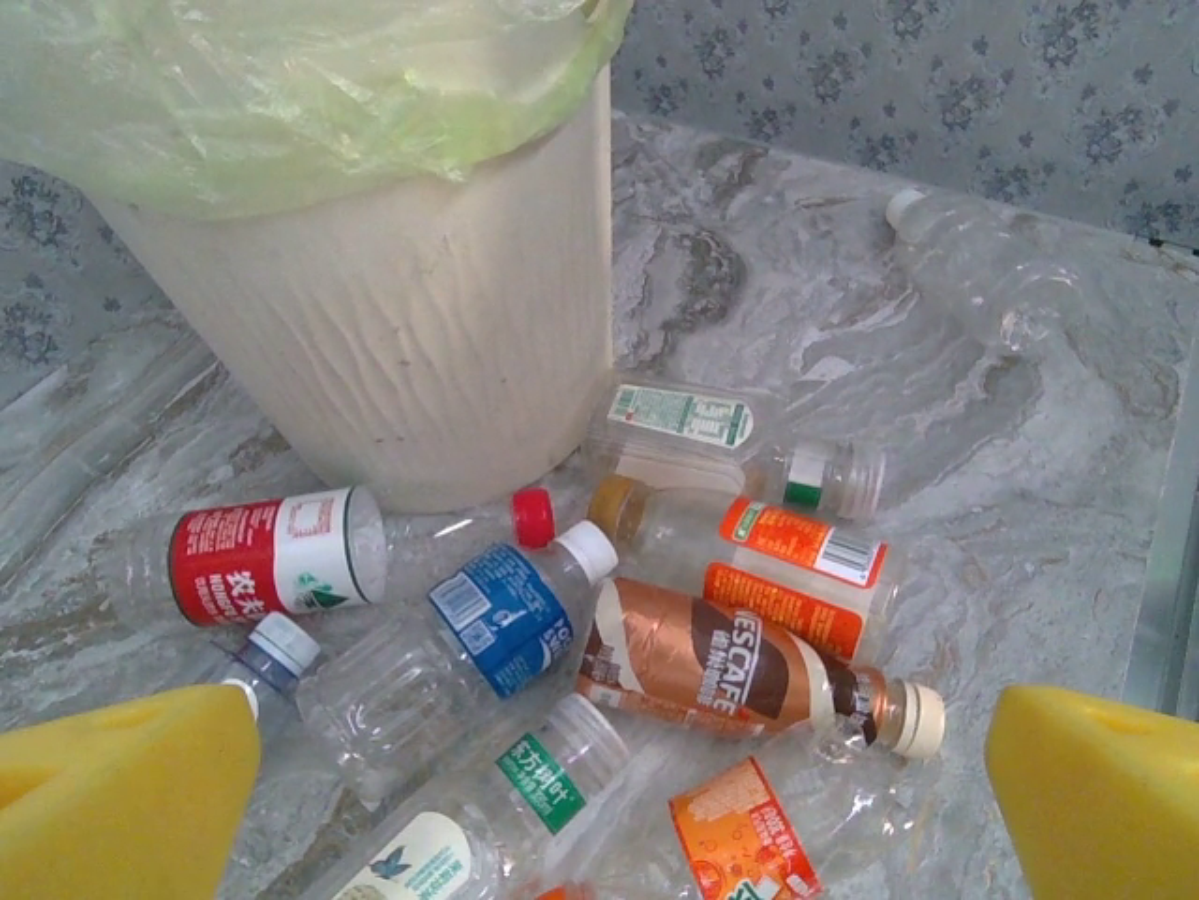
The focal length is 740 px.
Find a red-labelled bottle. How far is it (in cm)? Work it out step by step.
Position in the image: (265, 559)
Edge pixels: (314, 492), (332, 608)
Size in the image = √((332 - 314)² + (608 - 492)²) = 117 px
Real size ≈ 6.1 cm
Depth = focal length × real size / size in the image = 740 × 6.1 / 117 = 38.6 cm
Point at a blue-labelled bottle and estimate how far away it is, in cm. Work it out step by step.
Position in the image: (497, 621)
Edge pixels: (330, 747), (612, 545)
Size in the image = √((612 - 330)² + (747 - 545)²) = 347 px
Real size ≈ 15.7 cm
Depth = focal length × real size / size in the image = 740 × 15.7 / 347 = 33.5 cm
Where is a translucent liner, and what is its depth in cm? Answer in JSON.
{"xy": [283, 96], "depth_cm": 21.2}
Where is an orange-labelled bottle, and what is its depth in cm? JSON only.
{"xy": [797, 544], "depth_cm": 34.5}
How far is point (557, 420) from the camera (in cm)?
42.3
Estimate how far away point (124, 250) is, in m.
0.55
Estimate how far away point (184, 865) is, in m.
0.08
